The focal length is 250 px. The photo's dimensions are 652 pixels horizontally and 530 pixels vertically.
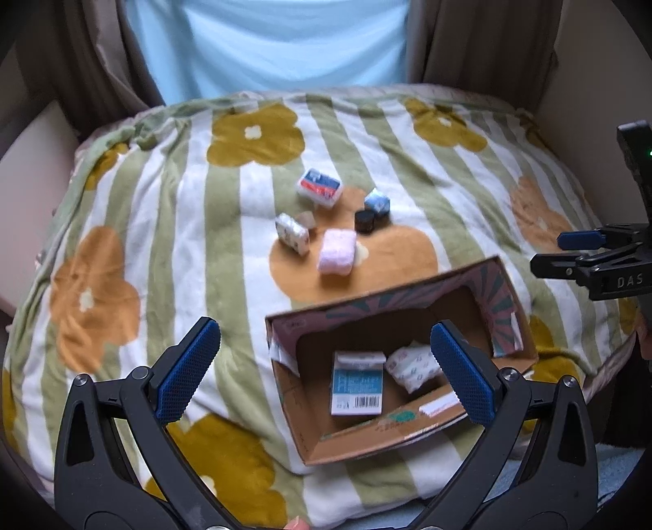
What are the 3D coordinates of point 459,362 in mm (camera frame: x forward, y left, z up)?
(82, -51, -41)

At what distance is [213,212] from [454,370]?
46.4 cm

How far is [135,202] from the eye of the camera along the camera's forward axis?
421 mm

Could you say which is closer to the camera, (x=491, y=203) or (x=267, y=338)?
(x=267, y=338)

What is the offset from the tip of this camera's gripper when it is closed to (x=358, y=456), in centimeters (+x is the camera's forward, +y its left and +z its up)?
(6.6, -3.3, -17.1)

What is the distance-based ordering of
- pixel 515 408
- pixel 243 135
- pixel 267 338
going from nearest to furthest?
pixel 515 408 < pixel 267 338 < pixel 243 135

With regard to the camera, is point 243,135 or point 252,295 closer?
point 252,295

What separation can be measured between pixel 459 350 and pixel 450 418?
18.2 cm

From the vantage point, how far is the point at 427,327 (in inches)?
13.68

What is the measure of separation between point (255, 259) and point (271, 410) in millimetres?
239

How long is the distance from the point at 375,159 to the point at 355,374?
0.433 metres

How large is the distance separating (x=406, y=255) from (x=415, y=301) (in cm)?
8.3

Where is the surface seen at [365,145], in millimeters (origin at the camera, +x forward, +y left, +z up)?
(550, -91, 254)

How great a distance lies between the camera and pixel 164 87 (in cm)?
76.4

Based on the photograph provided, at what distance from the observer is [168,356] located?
0.076 m

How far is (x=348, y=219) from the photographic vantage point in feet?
1.460

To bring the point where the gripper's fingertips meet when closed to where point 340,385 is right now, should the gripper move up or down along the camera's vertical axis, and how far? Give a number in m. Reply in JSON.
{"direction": "down", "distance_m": 0.136}

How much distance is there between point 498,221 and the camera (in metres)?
0.436

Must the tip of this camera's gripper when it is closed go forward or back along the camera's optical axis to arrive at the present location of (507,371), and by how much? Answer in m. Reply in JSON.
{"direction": "back", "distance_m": 0.064}

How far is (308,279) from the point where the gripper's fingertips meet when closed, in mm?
268

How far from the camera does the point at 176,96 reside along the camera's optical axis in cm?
81.8

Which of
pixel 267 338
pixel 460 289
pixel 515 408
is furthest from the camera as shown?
pixel 460 289

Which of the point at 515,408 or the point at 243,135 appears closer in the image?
the point at 515,408

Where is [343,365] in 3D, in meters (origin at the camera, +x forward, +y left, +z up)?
(0.314, -0.023, -0.147)

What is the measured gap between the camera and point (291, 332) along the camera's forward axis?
32.5cm

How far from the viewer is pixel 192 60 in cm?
71.3

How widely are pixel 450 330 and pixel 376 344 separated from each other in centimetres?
26.7
